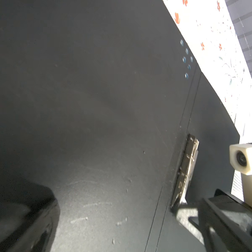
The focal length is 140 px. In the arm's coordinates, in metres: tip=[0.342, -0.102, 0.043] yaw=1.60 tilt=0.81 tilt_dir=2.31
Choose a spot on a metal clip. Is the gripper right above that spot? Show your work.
Metal clip: at (186, 166)
Where the gripper would land: (103, 192)
Gap right in the picture ≈ 0.127 m
Gap up in the picture ≈ 0.001 m
Picture right, in the arm's axes = (cos(yaw), sin(yaw)) = (cos(1.60), sin(1.60)) = (-0.029, 1.000)
Picture up, in the arm's axes = (-sin(yaw), cos(yaw)) = (-1.000, -0.029)
Move = gap right × picture right + gap up × picture up = 0.127 × (-0.029, 1.000) + 0.001 × (-1.000, -0.029) = (-0.005, 0.127) m
Target = tip + move = (0.342, -0.102) + (-0.005, 0.127) = (0.337, 0.025) m
Length of the move = √((-0.005)² + 0.127²) = 0.127 m
Lined up (within 0.02 m)? 0.127 ≥ 0.02, so no
